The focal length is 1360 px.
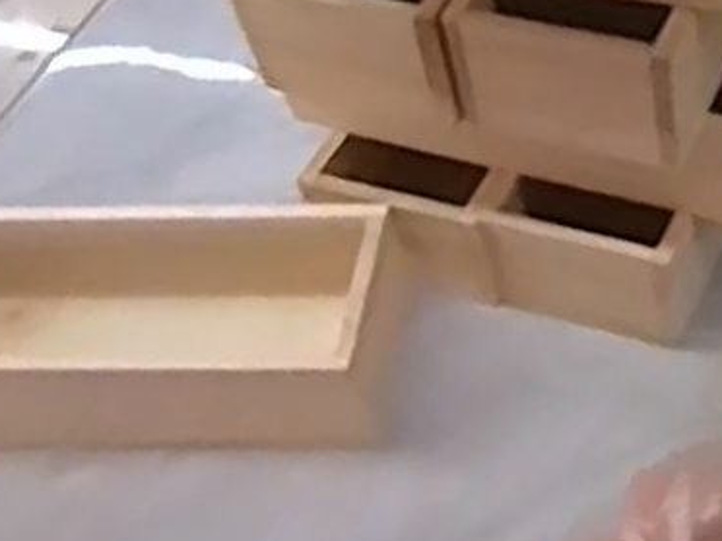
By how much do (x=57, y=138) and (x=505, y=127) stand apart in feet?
1.190

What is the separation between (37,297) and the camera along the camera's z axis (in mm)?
784

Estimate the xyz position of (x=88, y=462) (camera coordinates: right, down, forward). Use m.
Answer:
(-0.129, 0.094, 0.714)

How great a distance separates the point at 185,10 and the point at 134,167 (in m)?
0.181

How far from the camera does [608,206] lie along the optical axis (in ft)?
2.141

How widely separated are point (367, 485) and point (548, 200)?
16.3 cm

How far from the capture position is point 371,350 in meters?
0.697

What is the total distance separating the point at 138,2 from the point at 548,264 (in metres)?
0.428

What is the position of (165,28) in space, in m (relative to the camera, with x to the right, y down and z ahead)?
(-0.128, -0.165, 0.968)

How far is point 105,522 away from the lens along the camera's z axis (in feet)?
2.266

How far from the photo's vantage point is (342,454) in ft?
2.187

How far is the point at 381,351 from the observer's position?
27.44 inches

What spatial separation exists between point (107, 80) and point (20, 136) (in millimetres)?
64

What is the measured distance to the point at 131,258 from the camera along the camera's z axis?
2.494 ft

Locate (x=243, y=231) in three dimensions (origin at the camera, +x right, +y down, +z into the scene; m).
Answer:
(-0.058, -0.020, 0.728)

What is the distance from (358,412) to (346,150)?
0.465ft

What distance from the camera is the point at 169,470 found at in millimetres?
697

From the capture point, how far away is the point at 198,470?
69.2cm
